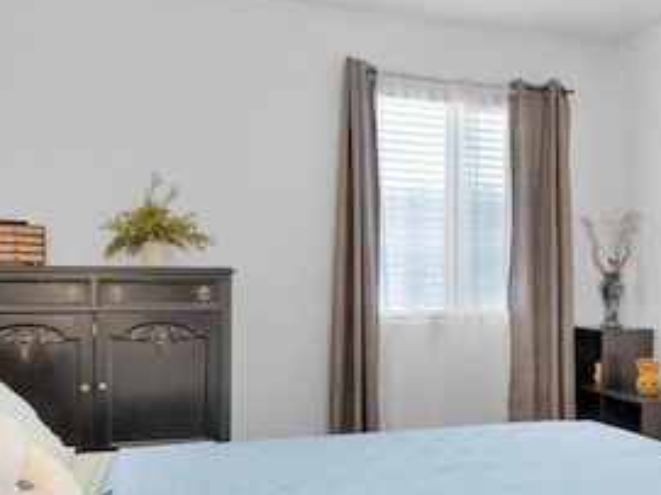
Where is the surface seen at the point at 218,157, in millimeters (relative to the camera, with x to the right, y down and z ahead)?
(-552, -448, 3796)

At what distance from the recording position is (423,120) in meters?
4.05

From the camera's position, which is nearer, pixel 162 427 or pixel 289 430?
pixel 162 427

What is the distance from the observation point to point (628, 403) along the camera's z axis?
3646 millimetres

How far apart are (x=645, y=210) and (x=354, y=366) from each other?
76.8 inches

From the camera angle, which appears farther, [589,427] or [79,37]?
[79,37]

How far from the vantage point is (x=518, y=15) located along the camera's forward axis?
4.00 m

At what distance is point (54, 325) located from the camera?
2950 mm

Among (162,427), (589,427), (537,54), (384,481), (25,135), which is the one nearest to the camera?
(384,481)

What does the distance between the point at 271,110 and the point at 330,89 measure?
1.12 ft

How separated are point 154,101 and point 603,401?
2838 millimetres

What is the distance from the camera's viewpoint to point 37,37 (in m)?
3.65

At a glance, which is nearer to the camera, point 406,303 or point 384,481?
point 384,481

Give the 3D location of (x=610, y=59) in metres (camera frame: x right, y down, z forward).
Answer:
(1.73, -1.15, 4.37)

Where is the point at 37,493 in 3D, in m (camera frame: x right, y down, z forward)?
(-0.48, 0.42, 1.24)

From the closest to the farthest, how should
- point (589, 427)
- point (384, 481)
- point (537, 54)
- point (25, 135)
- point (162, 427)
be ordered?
point (384, 481) < point (589, 427) < point (162, 427) < point (25, 135) < point (537, 54)

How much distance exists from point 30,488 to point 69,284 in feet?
5.89

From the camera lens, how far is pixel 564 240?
4030 millimetres

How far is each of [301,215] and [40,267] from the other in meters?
1.35

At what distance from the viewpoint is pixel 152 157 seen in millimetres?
3728

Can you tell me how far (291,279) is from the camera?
385 cm

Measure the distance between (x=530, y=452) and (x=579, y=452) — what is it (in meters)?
0.14

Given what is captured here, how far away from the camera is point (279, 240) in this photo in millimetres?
3840
